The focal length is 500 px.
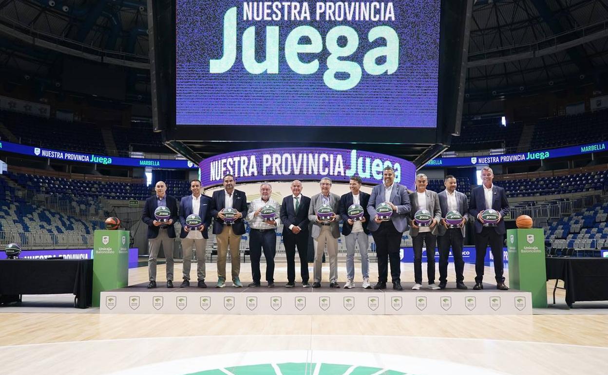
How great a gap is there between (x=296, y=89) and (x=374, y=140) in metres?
2.39

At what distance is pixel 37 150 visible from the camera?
3016 centimetres

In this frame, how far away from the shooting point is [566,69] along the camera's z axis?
113 feet

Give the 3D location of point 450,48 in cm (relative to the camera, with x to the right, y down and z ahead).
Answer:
(370, -349, 1248)

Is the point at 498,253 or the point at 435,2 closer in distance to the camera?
the point at 498,253

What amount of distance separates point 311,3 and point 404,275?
7.39 m

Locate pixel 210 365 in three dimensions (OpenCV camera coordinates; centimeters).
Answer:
(-81, 154, 427)

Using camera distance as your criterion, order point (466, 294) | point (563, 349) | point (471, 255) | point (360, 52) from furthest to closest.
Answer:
point (471, 255), point (360, 52), point (466, 294), point (563, 349)

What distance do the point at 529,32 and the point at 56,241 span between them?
29.2 m

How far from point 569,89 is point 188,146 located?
30636 mm

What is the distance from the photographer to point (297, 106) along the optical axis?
1251 cm

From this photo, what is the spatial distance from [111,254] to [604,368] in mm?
6897

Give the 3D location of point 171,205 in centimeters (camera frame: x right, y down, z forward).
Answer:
(-219, 30, 819)

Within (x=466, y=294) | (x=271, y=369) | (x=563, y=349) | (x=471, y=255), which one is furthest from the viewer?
(x=471, y=255)

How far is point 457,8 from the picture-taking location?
12.3 metres

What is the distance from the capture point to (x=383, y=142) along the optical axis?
12766 mm

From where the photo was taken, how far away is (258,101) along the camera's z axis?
12375 mm

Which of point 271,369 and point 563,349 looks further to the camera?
point 563,349

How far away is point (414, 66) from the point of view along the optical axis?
40.2 feet

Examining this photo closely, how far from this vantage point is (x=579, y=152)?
30312mm

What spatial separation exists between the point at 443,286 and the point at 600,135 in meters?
27.9

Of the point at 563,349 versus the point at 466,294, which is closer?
the point at 563,349

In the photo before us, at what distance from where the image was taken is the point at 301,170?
14172 millimetres
